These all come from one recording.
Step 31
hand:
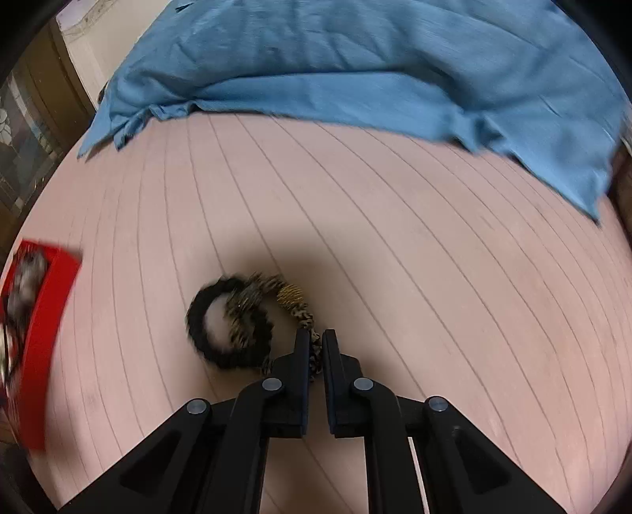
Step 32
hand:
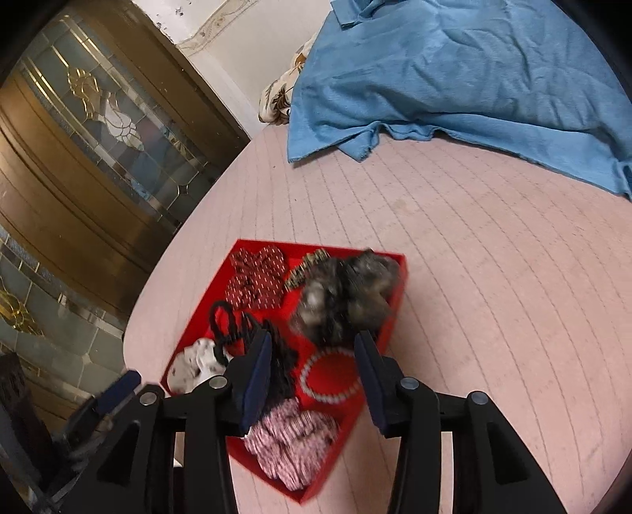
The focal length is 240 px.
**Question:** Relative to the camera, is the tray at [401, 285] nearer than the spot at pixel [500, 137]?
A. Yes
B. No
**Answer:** A. Yes

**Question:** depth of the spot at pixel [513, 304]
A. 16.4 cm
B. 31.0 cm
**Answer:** A. 16.4 cm

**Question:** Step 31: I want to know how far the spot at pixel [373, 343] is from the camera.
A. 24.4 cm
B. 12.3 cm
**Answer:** B. 12.3 cm

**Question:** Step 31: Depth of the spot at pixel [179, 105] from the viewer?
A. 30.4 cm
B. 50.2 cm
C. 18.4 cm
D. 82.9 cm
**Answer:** A. 30.4 cm

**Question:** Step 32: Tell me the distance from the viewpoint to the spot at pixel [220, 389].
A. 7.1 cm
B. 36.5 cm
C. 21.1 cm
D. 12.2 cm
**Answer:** A. 7.1 cm

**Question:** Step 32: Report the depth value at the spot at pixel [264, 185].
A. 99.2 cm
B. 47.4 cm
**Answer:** B. 47.4 cm

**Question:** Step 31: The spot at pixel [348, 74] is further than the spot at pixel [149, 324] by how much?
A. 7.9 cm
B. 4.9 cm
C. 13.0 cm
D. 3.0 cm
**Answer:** A. 7.9 cm

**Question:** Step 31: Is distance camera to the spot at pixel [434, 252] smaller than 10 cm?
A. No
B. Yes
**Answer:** A. No

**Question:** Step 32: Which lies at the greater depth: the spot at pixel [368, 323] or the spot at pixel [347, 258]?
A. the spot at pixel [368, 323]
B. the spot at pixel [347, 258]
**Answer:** B. the spot at pixel [347, 258]

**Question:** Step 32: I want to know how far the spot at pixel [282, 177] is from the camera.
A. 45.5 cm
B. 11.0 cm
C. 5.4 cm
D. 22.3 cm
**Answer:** A. 45.5 cm

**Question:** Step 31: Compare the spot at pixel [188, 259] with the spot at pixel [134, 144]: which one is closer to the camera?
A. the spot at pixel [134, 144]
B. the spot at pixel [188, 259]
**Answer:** B. the spot at pixel [188, 259]

